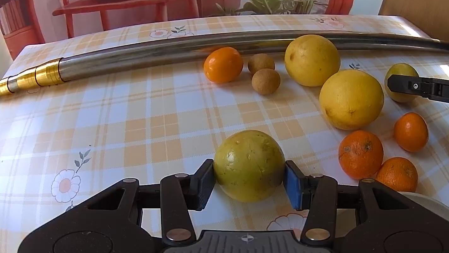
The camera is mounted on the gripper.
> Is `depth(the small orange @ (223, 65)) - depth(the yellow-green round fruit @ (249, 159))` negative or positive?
positive
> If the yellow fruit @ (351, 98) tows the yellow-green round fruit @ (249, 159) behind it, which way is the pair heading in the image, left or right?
right
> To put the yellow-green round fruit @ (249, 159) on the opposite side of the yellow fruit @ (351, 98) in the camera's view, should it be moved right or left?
right
